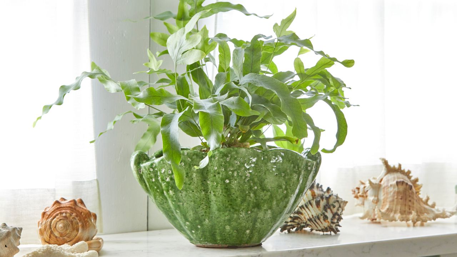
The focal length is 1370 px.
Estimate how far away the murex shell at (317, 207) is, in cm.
214.1
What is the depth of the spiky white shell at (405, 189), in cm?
227.7
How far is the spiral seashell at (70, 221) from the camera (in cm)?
196.1
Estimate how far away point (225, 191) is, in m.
1.95
